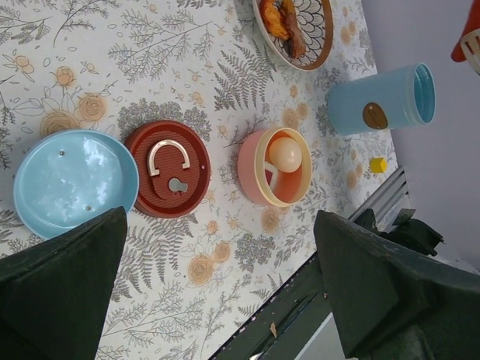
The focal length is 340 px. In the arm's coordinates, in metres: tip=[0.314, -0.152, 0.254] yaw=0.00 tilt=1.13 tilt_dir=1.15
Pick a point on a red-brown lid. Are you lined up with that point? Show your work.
Red-brown lid: at (162, 142)
Spot straight below the gripper: (67, 213)
Offset right in the image ≈ 0.096 m
Offset up in the image ≈ 0.082 m
Image right, in the arm's axes = (cos(yaw), sin(yaw)) = (cos(0.00), sin(0.00)) = (1.000, 0.000)
Image up, in the arm's axes = (-sin(yaw), cos(yaw)) = (0.000, 1.000)
Move = offset right × image right + offset up × image up = 0.096 × (1.000, 0.000) + 0.082 × (0.000, 1.000) = (0.096, 0.082) m
Target = tip + move = (0.314, -0.152) + (0.096, 0.082) = (0.410, -0.070) m
Length of the move = √(0.096² + 0.082²) = 0.126 m
Lined up (within 0.02 m)? 0.126 ≥ 0.02, so no
